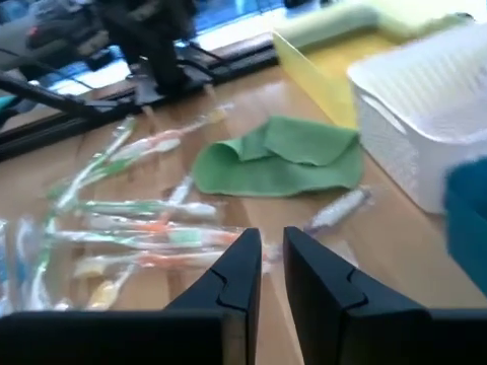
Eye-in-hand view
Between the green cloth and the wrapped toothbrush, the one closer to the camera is the wrapped toothbrush.
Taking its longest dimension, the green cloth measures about 17 centimeters.
